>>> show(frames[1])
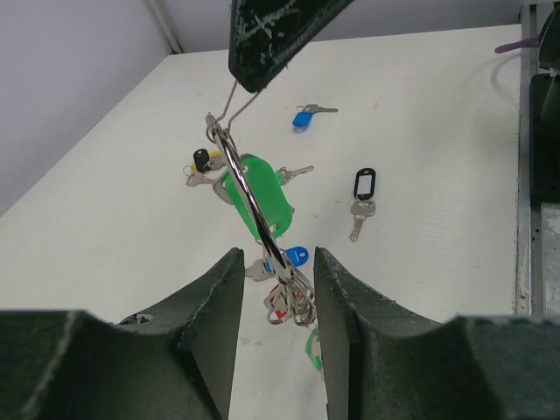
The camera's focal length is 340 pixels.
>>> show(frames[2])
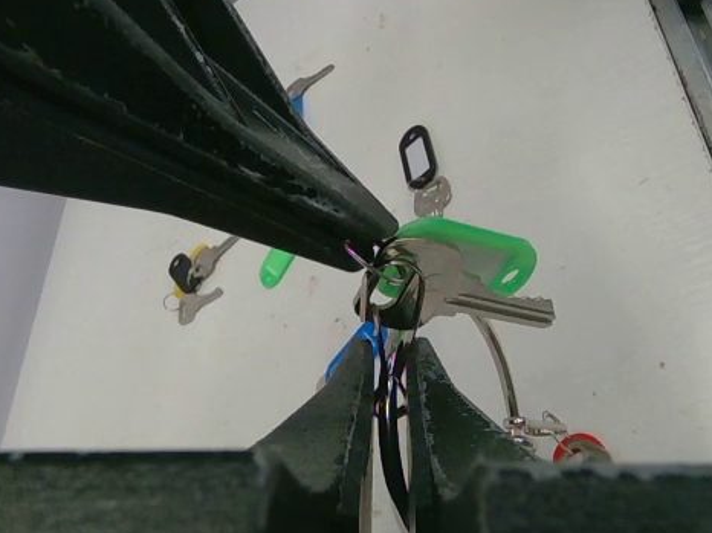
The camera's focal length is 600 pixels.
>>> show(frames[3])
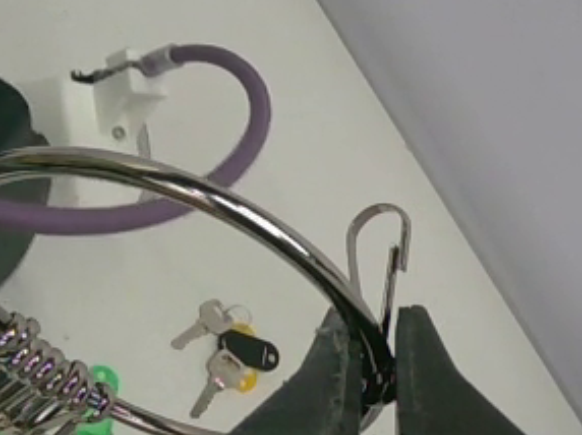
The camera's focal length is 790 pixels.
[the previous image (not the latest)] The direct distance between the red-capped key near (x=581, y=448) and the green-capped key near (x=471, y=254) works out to one hundred thirty-eight millimetres.
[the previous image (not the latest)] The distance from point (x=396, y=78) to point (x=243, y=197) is three hundred thirty-three millimetres.
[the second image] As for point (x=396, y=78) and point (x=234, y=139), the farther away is point (x=396, y=78).
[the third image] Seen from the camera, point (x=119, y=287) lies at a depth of five hundred thirty-two millimetres.
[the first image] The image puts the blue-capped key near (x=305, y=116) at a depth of four hundred eighty-six millimetres.
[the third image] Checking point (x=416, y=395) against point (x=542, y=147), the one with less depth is point (x=416, y=395).
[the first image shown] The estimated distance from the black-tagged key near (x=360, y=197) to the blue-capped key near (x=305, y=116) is one hundred seventy-five millimetres.
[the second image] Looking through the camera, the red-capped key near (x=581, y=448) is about two hundred thirty-one millimetres away.
